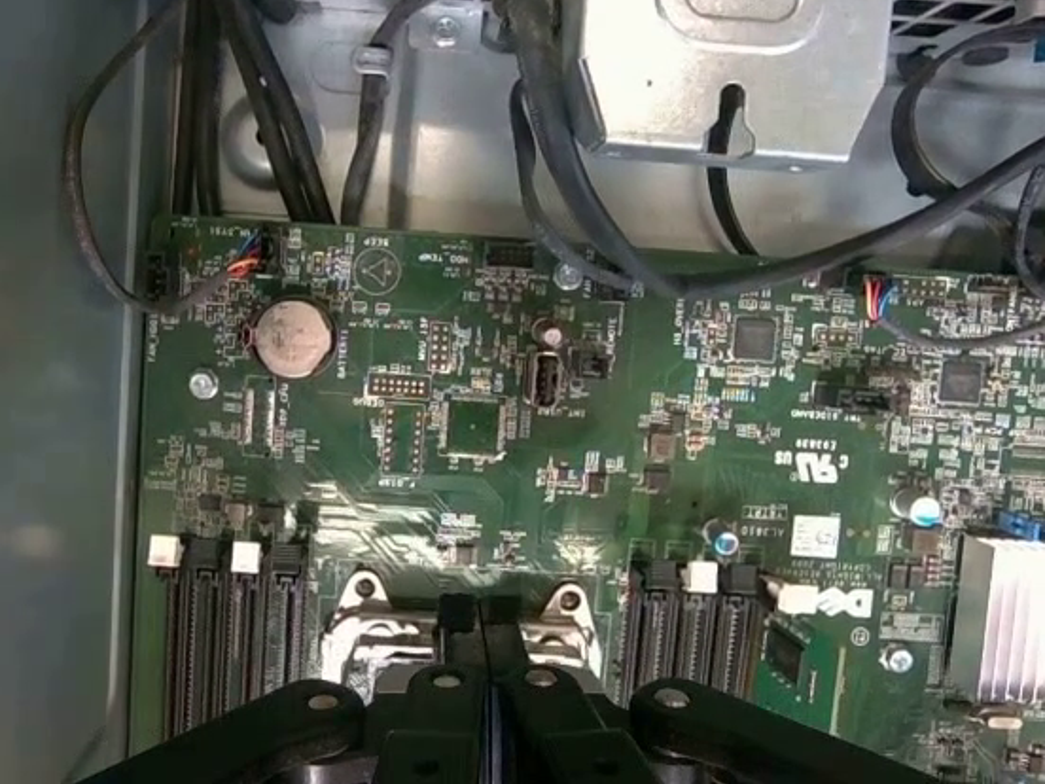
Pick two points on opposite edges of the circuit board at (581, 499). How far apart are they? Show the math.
True size ≈ 24.0 cm
Endpoints: (141, 482), (1030, 517)
Size in pixels = sqrt((1030 - 141)^2 + (517 - 482)^2) = 890 px
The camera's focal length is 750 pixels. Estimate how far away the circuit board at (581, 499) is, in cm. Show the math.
Depth = focal length * true size / size in pixels = 750 * 24.0 / 890 = 20.2 cm
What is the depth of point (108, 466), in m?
0.189
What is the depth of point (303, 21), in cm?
21.2
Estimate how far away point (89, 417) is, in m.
0.176
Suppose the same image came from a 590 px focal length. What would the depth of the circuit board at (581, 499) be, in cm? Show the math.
Depth = focal length * true size / size in pixels = 590 * 24.0 / 890 = 15.9 cm
